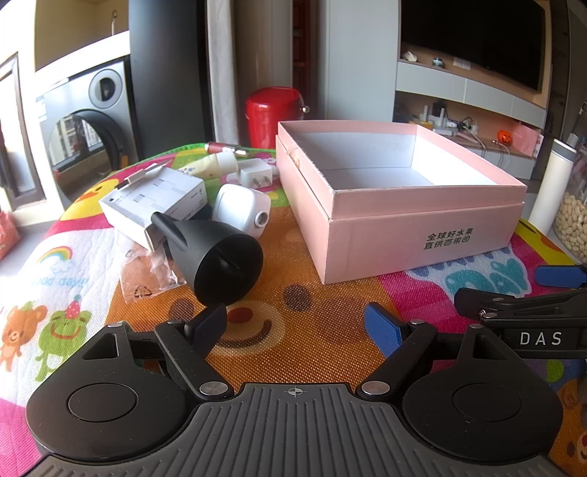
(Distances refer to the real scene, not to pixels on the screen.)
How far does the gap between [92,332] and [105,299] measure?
31 mm

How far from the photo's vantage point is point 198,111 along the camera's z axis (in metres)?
1.023

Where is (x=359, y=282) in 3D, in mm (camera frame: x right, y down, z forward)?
(45, 28, 185)

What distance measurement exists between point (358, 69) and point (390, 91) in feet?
0.813

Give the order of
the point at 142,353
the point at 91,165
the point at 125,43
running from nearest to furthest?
1. the point at 142,353
2. the point at 125,43
3. the point at 91,165

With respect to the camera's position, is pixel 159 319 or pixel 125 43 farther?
pixel 125 43

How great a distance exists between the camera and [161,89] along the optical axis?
3.065ft

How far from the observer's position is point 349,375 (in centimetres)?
12.9

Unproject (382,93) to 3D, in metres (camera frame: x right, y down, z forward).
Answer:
(0.541, -0.911, 1.455)

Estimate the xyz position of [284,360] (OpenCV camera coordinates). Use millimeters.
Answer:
(-5, 63, 137)

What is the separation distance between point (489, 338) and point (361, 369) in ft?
0.242

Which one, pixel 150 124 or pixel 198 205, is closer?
pixel 198 205

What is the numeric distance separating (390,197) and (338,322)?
80 millimetres

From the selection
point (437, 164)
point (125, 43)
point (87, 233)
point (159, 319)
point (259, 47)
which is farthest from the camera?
point (259, 47)

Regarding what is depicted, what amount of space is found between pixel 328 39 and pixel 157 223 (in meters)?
1.601

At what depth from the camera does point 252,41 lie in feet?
3.566

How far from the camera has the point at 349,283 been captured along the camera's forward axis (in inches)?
7.25

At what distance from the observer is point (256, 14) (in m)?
0.991

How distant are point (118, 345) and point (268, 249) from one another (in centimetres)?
15.1

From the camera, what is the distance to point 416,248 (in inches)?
7.13

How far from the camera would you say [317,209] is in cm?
17.0

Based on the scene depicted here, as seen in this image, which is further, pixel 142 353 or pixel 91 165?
pixel 91 165

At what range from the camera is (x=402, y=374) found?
0.065 m
